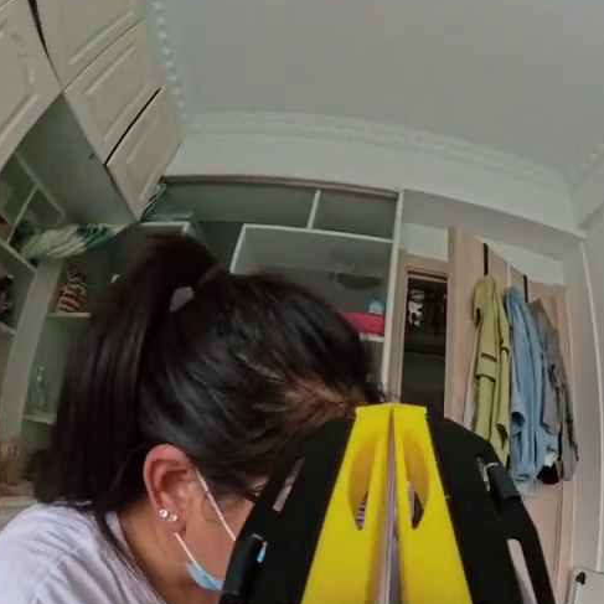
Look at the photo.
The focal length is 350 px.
Prompt: Compute the depth of the spot at pixel x=341, y=186 in camera coordinates. [metres] Round it. Reply in plain English.
Response: 1.9 metres.

Prompt: What distance is the spot at pixel x=444, y=165 from the camera at, in metres? Round it. Reply in plain English.
Response: It's about 2.0 metres away.

Prompt: How far does the camera sit from the spot at pixel x=390, y=137, in metres? Round it. Reply in plain English.
Response: Close to 2.1 metres.

Prompt: Could you tell me how far apart the spot at pixel x=341, y=186 and the spot at pixel x=407, y=185 really are, in metres? Round it. Reply in plain English.
Response: Estimated: 0.4 metres.

Prompt: From the camera, how far is the spot at pixel x=509, y=187, in metres? Round it. Reply in plain English.
Response: 2.0 metres or so.

Prompt: How far does the camera sit from the spot at pixel x=407, y=185, in metres? Round it. Reply in plain English.
Response: That's 1.9 metres.

Prompt: Along the viewing direction, how far away is the spot at pixel x=404, y=176, in metres? Round it. Reply in plain English.
Response: Roughly 2.0 metres from the viewpoint.

